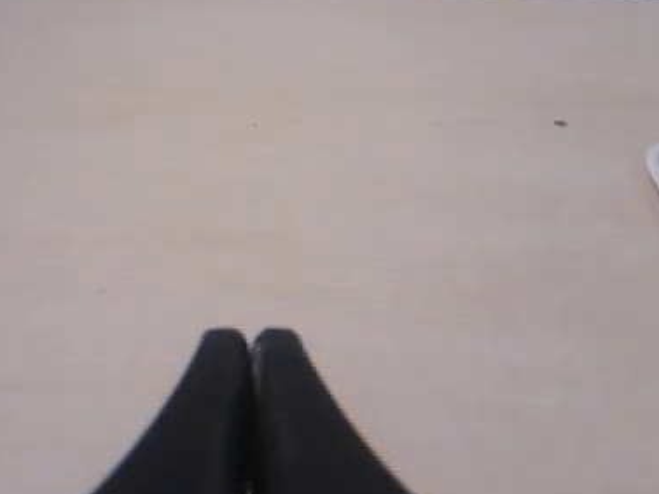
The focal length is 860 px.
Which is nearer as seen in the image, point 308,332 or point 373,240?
point 308,332

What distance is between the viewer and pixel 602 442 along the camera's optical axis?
34.2 cm

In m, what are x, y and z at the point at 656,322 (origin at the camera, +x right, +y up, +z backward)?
(0.140, -0.031, -0.397)

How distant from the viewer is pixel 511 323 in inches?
15.21

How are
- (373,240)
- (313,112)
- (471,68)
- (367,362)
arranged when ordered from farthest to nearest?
1. (471,68)
2. (313,112)
3. (373,240)
4. (367,362)

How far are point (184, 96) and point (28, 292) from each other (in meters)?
0.186

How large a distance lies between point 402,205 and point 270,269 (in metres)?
0.087

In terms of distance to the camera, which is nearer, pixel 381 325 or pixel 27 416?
pixel 27 416

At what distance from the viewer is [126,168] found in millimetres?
446

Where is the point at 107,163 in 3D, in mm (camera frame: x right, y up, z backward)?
(-118, 44, -449)

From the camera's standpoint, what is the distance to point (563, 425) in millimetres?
346

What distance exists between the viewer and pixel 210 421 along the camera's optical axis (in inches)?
3.58

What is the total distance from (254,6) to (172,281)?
311 millimetres

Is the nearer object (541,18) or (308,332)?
(308,332)

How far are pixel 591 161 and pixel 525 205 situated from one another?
0.066 meters

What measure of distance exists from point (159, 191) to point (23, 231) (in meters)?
0.071

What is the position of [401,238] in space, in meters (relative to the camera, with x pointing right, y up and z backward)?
(0.035, 0.005, -0.425)

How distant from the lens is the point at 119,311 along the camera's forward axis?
365 millimetres

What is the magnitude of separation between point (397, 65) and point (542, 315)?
23.6 centimetres

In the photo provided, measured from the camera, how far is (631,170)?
0.493 m

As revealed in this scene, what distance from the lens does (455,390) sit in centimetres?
35.4

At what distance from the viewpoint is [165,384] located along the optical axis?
13.29 inches

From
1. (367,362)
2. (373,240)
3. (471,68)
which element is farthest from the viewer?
(471,68)
